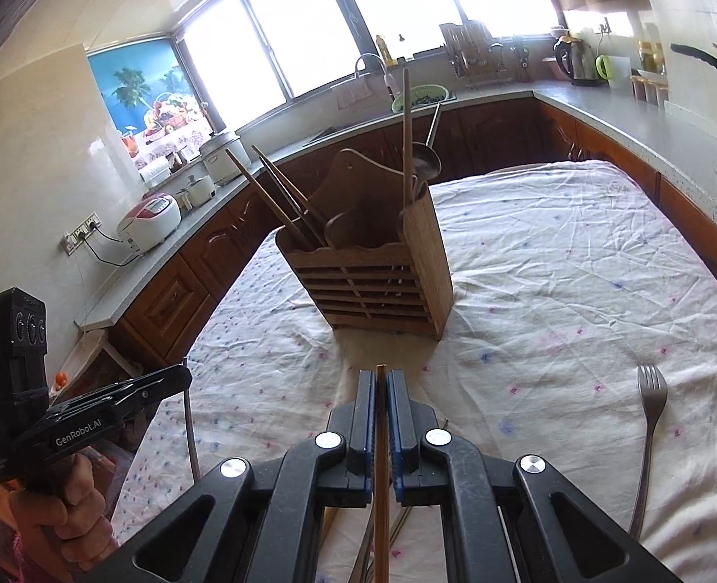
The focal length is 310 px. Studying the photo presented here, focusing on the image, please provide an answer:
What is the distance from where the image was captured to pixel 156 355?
92.8 cm

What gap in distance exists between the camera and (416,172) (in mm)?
234

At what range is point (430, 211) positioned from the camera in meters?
0.27

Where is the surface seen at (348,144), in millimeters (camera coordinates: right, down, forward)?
(-54, -700, 1361)

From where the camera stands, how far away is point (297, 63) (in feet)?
5.68

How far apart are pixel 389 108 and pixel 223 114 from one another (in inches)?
56.47

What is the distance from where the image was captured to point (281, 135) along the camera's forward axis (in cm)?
197.4

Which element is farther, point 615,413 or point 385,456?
point 615,413

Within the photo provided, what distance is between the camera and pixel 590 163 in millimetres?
434

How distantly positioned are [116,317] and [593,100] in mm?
1708

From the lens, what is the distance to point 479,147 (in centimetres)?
120.4

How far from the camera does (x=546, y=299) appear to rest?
0.28 meters

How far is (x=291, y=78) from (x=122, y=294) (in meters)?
1.85

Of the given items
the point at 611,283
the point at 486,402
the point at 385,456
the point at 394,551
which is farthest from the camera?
the point at 611,283

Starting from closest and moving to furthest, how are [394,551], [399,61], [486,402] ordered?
[394,551] → [486,402] → [399,61]

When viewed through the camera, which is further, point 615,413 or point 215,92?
point 215,92

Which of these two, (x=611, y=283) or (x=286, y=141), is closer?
(x=611, y=283)

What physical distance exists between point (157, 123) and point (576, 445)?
2468mm

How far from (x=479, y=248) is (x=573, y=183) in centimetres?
24.3

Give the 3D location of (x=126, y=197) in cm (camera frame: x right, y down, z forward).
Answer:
(-129.0, -52.3, 129.5)

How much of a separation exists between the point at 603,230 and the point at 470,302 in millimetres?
220

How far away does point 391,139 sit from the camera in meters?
1.29

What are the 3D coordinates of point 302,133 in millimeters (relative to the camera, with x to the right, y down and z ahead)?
(-398, -1088, 1918)
